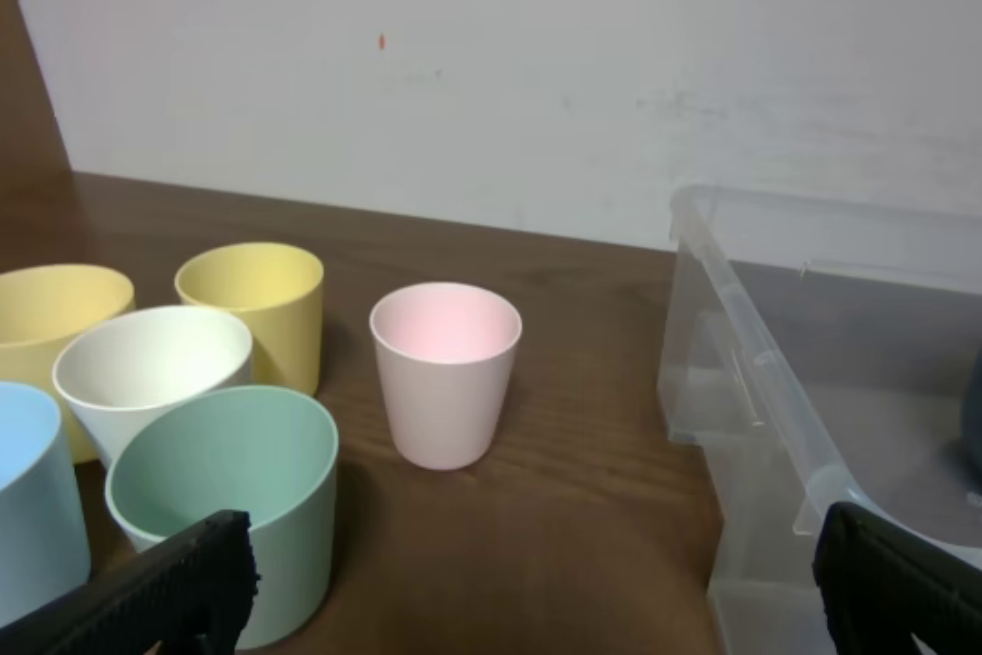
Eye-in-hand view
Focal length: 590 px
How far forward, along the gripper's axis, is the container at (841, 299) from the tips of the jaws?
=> 0.287 m
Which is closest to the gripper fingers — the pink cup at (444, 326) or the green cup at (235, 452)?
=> the green cup
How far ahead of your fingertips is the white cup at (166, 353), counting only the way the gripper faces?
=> 0.185 m
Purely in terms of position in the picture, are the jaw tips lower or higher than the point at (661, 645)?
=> higher
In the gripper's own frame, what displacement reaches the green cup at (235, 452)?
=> left 0.124 m; down 0.087 m; forward 0.133 m
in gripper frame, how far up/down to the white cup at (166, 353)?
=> down 0.067 m
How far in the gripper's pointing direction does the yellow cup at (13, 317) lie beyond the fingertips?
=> 0.203 m
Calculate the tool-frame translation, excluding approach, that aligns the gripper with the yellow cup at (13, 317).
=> left 0.264 m; down 0.056 m
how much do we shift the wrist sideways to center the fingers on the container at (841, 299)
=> right 0.209 m
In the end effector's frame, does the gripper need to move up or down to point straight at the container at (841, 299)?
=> down
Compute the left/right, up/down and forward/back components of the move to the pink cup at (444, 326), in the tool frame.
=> left 0.046 m; down 0.077 m; forward 0.237 m
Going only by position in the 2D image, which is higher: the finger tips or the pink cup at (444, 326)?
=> the pink cup at (444, 326)
